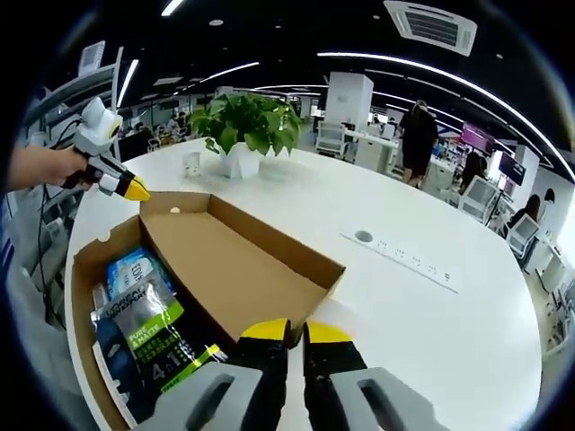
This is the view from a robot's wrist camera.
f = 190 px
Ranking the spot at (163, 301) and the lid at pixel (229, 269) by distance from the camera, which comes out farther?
lid at pixel (229, 269)
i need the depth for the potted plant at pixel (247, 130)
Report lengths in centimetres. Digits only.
47.6
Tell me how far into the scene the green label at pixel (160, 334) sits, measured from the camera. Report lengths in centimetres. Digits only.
12.3
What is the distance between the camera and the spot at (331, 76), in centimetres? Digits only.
399.4
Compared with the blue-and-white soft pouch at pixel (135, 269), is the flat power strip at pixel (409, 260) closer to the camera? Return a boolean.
false
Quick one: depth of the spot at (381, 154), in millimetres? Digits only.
2597
